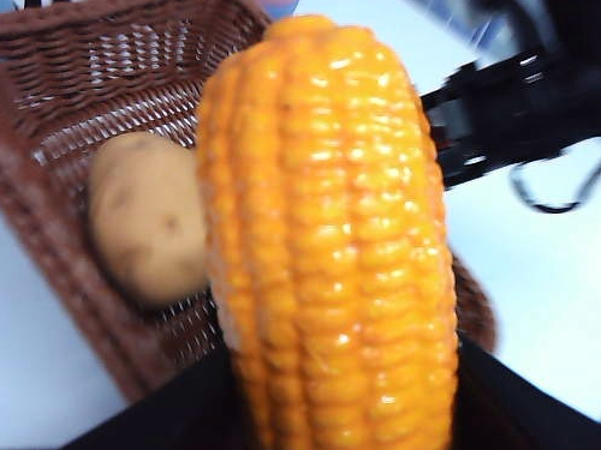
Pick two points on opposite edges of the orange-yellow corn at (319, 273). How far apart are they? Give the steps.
Physical size ≈ 4.4 cm
Endpoints: (213, 284), (451, 260)
Size in the image = √((451 − 213)² + (284 − 260)²) = 239 px
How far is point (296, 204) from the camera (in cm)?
8.8
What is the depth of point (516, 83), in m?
0.290
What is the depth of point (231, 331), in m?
0.098
